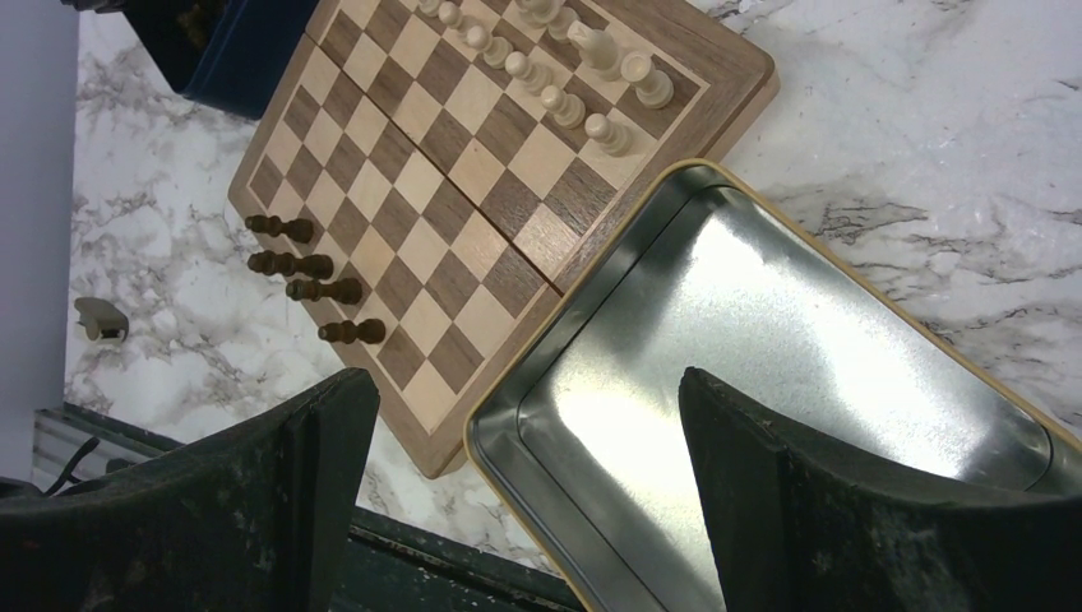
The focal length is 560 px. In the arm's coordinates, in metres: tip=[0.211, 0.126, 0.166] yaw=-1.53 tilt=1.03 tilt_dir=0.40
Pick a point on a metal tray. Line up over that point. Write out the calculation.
Metal tray: pixel (715, 292)
Spot straight below the gripper: (685, 361)
Error right in the image ~ 0.017 m
Error up in the image ~ 0.033 m
Image right, in the arm's axes = (cos(yaw), sin(yaw)) = (cos(-1.53), sin(-1.53)) = (0.041, -0.999)
Image up, in the arm's axes = (-sin(yaw), cos(yaw)) = (0.999, 0.041)
Move = error right * image right + error up * image up = 0.017 * (0.041, -0.999) + 0.033 * (0.999, 0.041) = (0.034, -0.016) m
Goal = tip + move = (0.211, 0.126) + (0.034, -0.016) = (0.245, 0.110) m
Length of the move = sqrt(0.034**2 + (-0.016)**2) = 0.038 m
Lined up before moving (within 0.02 m)? 0.038 >= 0.02, so no
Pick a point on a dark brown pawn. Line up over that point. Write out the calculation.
Dark brown pawn: pixel (299, 230)
Spot straight below the gripper: (685, 361)
Error right in the image ~ -0.251 m
Error up in the image ~ 0.087 m
Image right, in the arm's axes = (cos(yaw), sin(yaw)) = (cos(-1.53), sin(-1.53)) = (0.041, -0.999)
Image up, in the arm's axes = (-sin(yaw), cos(yaw)) = (0.999, 0.041)
Move = error right * image right + error up * image up = -0.251 * (0.041, -0.999) + 0.087 * (0.999, 0.041) = (0.077, 0.254) m
Goal = tip + move = (0.211, 0.126) + (0.077, 0.254) = (0.288, 0.380) m
Length of the move = sqrt(0.077**2 + 0.254**2) = 0.265 m
Lined up before moving (within 0.02 m)? 0.265 >= 0.02, so no
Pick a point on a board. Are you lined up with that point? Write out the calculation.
Board: pixel (463, 200)
Spot straight below the gripper: (685, 361)
Error right in the image ~ -0.116 m
Error up in the image ~ 0.092 m
Image right, in the arm's axes = (cos(yaw), sin(yaw)) = (cos(-1.53), sin(-1.53)) = (0.041, -0.999)
Image up, in the arm's axes = (-sin(yaw), cos(yaw)) = (0.999, 0.041)
Move = error right * image right + error up * image up = -0.116 * (0.041, -0.999) + 0.092 * (0.999, 0.041) = (0.087, 0.120) m
Goal = tip + move = (0.211, 0.126) + (0.087, 0.120) = (0.298, 0.246) m
Length of the move = sqrt(0.087**2 + 0.120**2) = 0.148 m
Lined up (within 0.02 m)? 0.148 >= 0.02, so no
